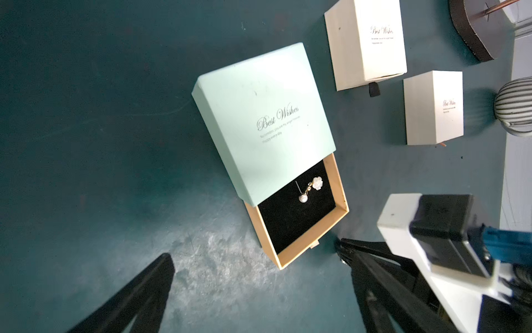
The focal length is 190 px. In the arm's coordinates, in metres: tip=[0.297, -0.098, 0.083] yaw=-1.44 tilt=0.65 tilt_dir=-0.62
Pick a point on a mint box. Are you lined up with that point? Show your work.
Mint box: pixel (265, 115)
Where the gripper would land, going straight down: (225, 224)
Offset right in the picture: about 0.018 m
Offset up in the picture: about 0.080 m
Picture right, in the arm's axes = (cos(yaw), sin(yaw)) = (cos(-1.44), sin(-1.44)) = (0.130, -0.991)
Picture up, in the arm's axes = (-sin(yaw), cos(yaw)) = (0.991, 0.130)
Move = offset right * picture right + offset up * picture up = 0.018 * (0.130, -0.991) + 0.080 * (0.991, 0.130) = (0.082, -0.007) m
Target = tip + move = (0.297, -0.098) + (0.082, -0.007) = (0.379, -0.105) m
Length of the move = sqrt(0.082^2 + (-0.007)^2) = 0.082 m
Lined up (within 0.02 m)? 0.082 >= 0.02, so no
